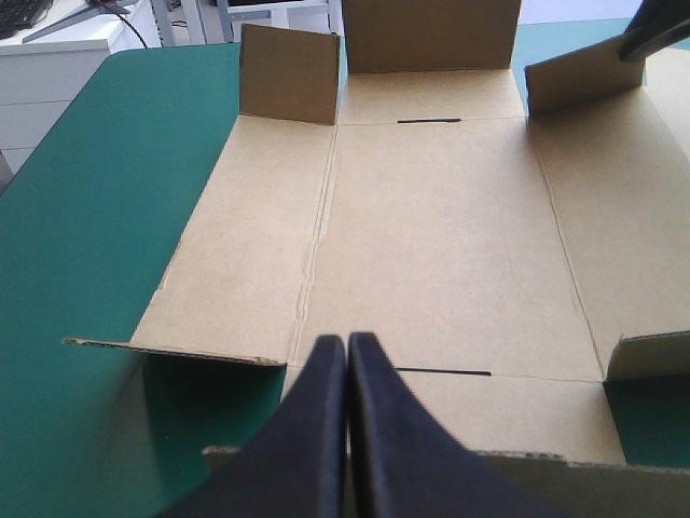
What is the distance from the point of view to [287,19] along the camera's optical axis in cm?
249.0

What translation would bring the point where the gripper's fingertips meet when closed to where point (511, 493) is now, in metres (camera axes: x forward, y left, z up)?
(-0.058, -0.018, 0.001)

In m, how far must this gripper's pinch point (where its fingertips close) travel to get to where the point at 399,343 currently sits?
0.20

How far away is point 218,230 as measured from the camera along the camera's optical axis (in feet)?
1.28

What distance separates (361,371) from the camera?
96mm

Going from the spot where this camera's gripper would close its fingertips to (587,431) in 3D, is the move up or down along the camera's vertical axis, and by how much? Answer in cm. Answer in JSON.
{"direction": "down", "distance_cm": 6.8}

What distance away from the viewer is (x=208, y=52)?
66.0cm

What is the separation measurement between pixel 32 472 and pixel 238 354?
0.11m

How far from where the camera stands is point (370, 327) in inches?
12.67

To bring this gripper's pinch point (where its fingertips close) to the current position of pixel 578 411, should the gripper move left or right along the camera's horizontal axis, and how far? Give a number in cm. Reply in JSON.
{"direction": "right", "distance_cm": 12.0}

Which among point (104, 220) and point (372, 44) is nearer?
point (104, 220)

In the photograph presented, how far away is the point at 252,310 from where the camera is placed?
0.34 m

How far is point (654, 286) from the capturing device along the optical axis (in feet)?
1.11

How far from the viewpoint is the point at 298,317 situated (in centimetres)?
33.1

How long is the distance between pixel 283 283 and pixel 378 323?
0.07m

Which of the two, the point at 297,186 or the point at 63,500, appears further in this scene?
the point at 297,186

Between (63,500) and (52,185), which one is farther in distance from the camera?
(52,185)

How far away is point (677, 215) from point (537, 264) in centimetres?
12.2

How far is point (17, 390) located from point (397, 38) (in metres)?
0.44

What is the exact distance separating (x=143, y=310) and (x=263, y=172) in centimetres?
15.5

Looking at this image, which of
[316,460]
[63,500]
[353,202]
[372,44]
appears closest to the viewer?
[316,460]

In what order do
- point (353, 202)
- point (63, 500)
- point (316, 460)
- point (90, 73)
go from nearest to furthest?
point (316, 460), point (63, 500), point (353, 202), point (90, 73)

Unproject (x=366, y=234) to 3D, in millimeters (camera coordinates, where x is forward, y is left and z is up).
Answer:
(389, -19, -2)

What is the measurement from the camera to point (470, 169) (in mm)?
443

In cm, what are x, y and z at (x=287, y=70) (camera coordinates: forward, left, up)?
(47.6, 4.7, 14.4)

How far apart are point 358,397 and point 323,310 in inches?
9.66

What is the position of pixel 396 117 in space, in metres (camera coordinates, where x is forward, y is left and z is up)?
(0.507, -0.053, 0.110)
